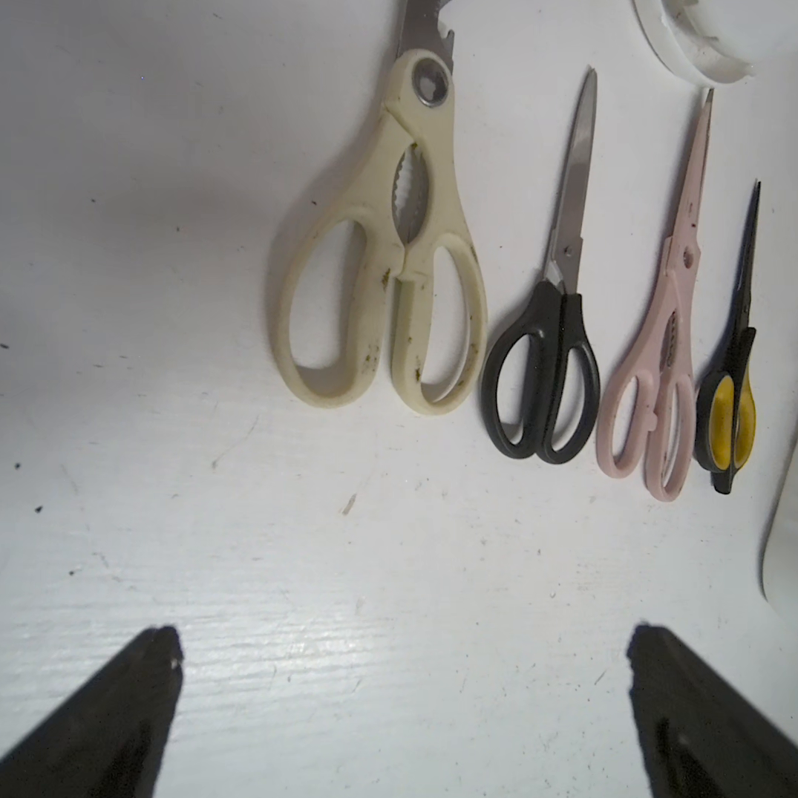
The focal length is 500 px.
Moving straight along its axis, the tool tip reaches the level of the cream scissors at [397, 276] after 0.11 m.
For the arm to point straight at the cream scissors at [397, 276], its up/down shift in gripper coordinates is 0.03 m up.
